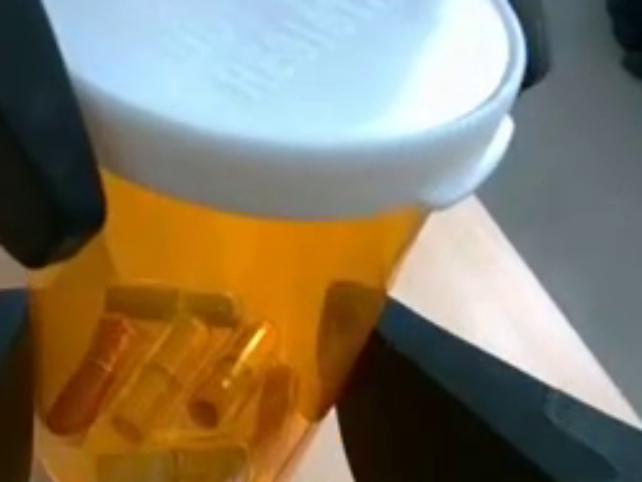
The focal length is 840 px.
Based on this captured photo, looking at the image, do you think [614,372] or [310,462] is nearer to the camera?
[310,462]

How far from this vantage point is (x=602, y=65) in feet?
8.587

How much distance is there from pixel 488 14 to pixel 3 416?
5.7 centimetres

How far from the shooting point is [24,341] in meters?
0.088

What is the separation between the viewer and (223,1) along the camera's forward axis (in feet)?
0.219

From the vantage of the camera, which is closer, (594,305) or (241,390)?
(241,390)

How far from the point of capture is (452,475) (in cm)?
8.0

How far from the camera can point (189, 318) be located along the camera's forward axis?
0.072 meters

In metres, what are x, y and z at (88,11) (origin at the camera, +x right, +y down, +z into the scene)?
(-0.018, -0.018, 0.063)

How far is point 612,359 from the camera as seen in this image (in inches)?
77.35

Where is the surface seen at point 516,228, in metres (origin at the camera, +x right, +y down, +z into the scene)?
(0.425, -0.034, 2.046)

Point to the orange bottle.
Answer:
(246, 248)

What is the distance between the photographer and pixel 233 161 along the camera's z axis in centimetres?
5.7

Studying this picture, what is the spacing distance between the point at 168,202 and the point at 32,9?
0.68 inches

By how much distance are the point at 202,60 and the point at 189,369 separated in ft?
0.099

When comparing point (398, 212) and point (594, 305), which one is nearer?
point (398, 212)

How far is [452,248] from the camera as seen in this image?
39.7 cm

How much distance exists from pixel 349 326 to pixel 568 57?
2.630 m
